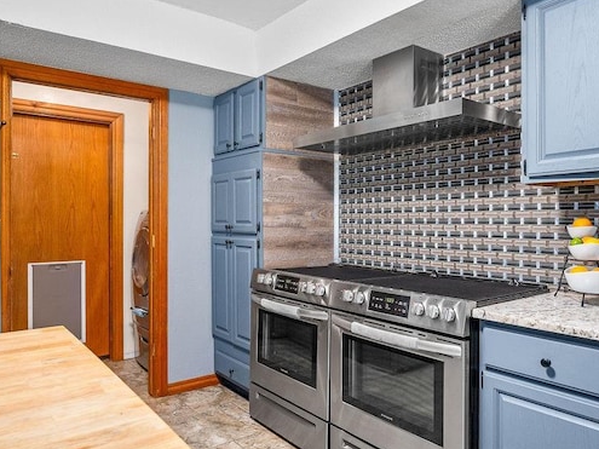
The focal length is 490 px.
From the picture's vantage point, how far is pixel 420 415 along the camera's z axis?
192cm

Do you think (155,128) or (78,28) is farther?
(155,128)

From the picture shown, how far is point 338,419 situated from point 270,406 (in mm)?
598

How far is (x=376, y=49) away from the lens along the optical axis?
260 centimetres

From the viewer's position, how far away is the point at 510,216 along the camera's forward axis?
7.71 ft

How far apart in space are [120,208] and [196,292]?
117cm

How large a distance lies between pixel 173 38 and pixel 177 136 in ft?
2.56

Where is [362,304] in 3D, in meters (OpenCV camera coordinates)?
(0.28, 0.36, 2.17)

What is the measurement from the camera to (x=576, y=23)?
69.4 inches

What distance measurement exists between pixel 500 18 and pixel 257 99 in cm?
154

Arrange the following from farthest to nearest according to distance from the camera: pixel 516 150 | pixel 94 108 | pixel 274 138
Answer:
pixel 94 108, pixel 274 138, pixel 516 150

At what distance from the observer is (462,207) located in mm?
2574

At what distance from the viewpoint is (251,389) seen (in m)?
2.94

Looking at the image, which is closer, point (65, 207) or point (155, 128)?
point (155, 128)

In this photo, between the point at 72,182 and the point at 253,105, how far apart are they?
6.13 feet

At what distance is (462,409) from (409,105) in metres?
1.48

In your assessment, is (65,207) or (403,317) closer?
(403,317)

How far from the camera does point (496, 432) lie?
1.72 m

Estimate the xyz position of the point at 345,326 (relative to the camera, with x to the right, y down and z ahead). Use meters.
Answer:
(0.21, 0.47, 2.24)

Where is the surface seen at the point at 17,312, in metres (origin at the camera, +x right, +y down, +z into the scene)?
(-2.19, 0.69, 3.89)

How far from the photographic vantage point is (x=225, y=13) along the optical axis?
114 inches

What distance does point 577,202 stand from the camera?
6.82ft

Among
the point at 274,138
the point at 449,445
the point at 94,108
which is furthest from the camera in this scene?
the point at 94,108
